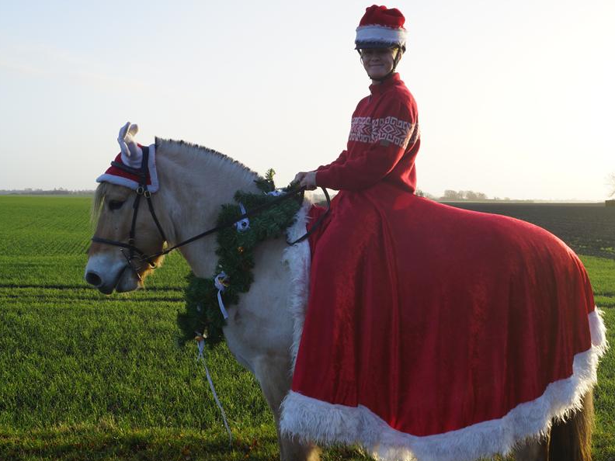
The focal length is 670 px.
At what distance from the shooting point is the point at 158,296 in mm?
18560

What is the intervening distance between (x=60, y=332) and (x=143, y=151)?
31.1ft

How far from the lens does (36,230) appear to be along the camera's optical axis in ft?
149

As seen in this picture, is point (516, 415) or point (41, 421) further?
point (41, 421)

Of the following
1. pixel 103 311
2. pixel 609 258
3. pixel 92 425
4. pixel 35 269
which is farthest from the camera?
pixel 609 258

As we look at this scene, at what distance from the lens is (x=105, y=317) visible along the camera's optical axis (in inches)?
584

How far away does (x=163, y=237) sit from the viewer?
5.00 meters

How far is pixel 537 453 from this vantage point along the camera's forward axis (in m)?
4.65

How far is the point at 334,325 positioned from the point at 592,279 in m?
20.6

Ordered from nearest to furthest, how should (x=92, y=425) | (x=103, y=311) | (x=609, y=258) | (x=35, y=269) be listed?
(x=92, y=425) → (x=103, y=311) → (x=35, y=269) → (x=609, y=258)

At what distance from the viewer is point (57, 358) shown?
1126 centimetres

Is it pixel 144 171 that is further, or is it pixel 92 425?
pixel 92 425

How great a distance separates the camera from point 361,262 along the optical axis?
14.1 ft

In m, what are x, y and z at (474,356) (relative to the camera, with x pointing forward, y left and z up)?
(4.24, -1.08, -0.81)

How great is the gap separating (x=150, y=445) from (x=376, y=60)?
14.6 feet

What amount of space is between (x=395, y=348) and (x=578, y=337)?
1.35m

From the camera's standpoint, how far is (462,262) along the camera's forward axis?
14.1 ft

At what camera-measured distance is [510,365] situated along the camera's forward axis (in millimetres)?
4323

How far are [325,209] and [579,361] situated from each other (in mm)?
2054

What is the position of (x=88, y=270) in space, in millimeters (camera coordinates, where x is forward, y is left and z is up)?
(4816, 1568, -288)

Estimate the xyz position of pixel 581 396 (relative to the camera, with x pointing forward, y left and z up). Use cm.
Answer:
(462, -193, -117)

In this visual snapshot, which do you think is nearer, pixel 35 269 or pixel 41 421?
pixel 41 421

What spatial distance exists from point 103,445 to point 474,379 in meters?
4.17
